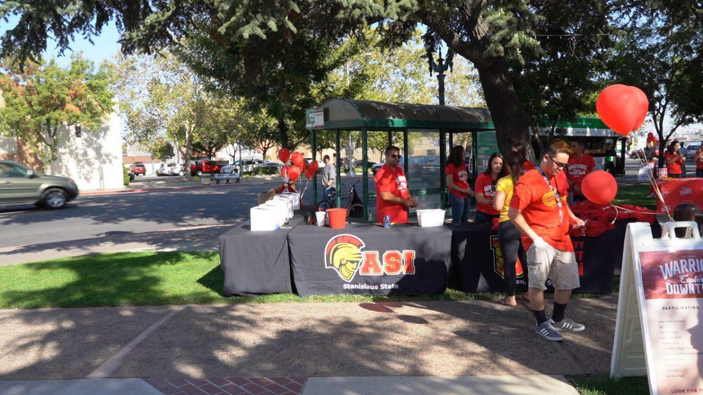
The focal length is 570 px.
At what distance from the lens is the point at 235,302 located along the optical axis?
6695mm

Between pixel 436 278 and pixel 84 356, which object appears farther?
pixel 436 278

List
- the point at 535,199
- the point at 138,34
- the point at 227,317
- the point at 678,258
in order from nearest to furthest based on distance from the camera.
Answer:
the point at 678,258
the point at 535,199
the point at 227,317
the point at 138,34

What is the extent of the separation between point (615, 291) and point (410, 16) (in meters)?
4.63

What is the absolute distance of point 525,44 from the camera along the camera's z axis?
834 cm

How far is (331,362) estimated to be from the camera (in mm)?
4727

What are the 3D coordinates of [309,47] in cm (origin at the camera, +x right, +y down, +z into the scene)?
(-105, -376, 1421)

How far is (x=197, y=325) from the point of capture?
5836mm

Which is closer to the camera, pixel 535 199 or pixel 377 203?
pixel 535 199

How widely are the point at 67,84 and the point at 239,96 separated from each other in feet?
58.5

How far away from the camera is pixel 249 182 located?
38219 millimetres

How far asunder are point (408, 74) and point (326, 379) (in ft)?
122

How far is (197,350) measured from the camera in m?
5.10

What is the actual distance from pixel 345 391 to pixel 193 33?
11.9 meters

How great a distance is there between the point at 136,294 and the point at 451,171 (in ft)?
15.7

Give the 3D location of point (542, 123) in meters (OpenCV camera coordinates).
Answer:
(6.93, -2.68, 20.62)

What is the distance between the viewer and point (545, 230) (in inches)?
194

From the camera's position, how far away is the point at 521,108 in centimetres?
1013

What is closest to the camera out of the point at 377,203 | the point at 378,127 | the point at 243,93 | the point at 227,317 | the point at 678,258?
the point at 678,258

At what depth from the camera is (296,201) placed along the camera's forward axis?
30.5ft

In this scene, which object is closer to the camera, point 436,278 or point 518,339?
point 518,339

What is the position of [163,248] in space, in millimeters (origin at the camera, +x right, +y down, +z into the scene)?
(-3579, 969, 10812)

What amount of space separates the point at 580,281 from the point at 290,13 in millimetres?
5848
